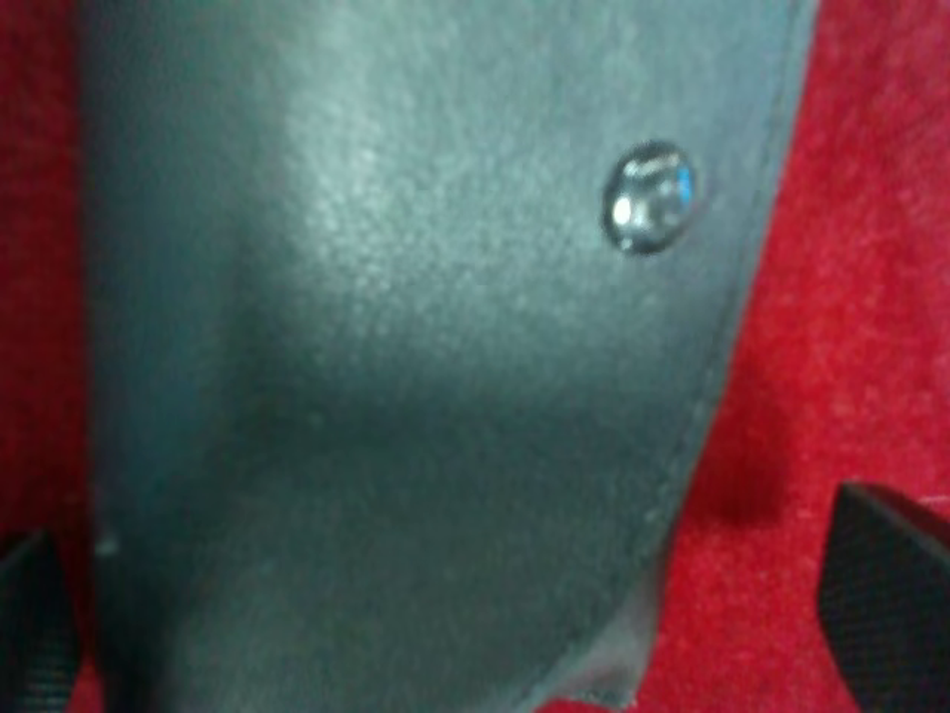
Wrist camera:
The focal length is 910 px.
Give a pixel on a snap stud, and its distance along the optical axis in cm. column 649, row 195, 8 cm
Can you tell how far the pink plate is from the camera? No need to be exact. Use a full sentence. This photo doesn't show any pink plate.
